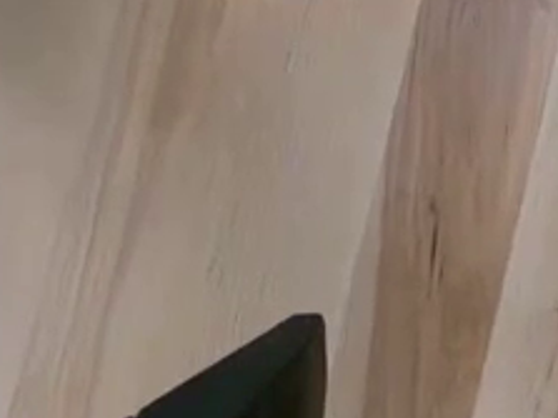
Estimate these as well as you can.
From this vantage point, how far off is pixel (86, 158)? It's roughly 256 mm from the lens.
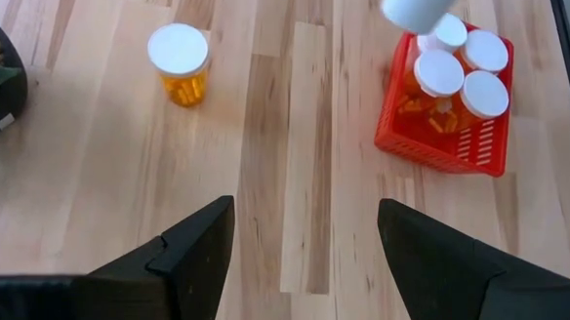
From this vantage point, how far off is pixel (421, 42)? It's roughly 293 mm from the lens.
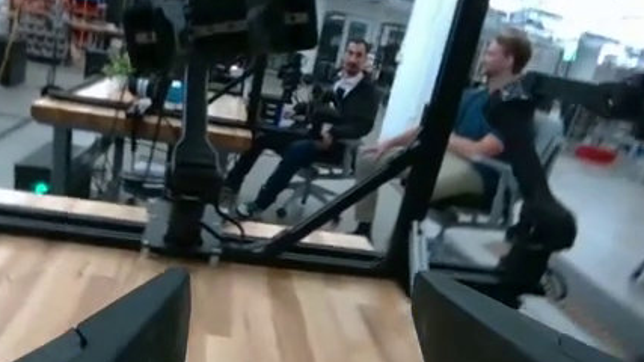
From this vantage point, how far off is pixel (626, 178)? It's roughly 5507 mm from the lens.
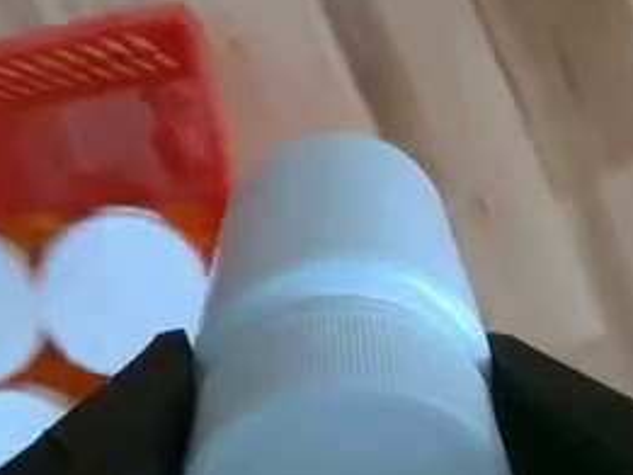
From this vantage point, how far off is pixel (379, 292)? It's roughly 94 mm from the lens.
